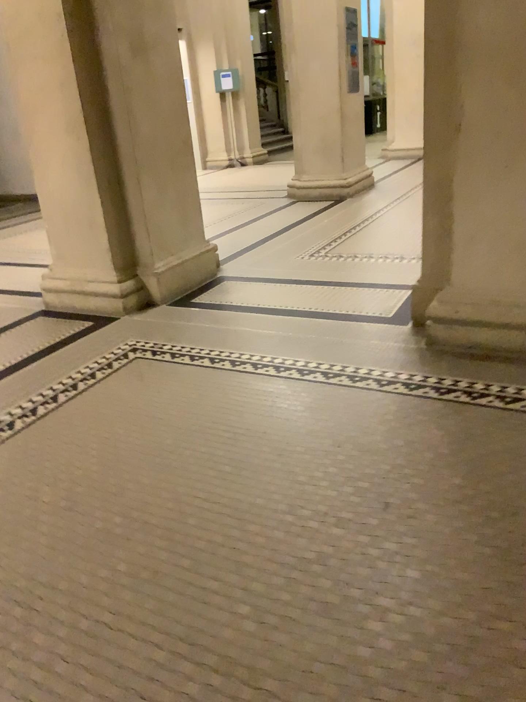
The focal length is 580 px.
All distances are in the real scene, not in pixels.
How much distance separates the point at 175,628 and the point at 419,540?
698mm

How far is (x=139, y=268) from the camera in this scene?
3.77m

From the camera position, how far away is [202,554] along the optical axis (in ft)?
5.48

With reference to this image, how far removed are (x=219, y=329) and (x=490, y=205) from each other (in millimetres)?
1562

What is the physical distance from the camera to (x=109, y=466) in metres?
2.15

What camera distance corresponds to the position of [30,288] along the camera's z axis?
4.51m

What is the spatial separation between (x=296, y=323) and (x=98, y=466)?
4.91 feet

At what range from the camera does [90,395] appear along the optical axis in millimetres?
2746

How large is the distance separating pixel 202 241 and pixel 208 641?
3265 mm

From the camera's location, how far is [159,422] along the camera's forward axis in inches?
95.3

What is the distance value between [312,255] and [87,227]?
1753mm

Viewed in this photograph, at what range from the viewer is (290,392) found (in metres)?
2.54

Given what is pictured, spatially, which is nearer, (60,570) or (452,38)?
(60,570)

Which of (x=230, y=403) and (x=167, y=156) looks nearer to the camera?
(x=230, y=403)

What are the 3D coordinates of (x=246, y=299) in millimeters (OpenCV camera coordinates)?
(-99, -290, 3814)

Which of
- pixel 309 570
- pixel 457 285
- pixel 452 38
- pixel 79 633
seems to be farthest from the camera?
pixel 457 285

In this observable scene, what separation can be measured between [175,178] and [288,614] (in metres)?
3.10

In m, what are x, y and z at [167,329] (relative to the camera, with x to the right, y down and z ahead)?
(-0.56, -0.08, 3.43)

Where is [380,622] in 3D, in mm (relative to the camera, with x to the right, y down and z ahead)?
(284, 665, 1393)

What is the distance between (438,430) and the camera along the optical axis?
214 centimetres

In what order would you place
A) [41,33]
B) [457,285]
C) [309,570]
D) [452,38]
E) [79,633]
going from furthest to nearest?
[41,33] > [457,285] > [452,38] > [309,570] > [79,633]

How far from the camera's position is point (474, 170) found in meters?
2.59
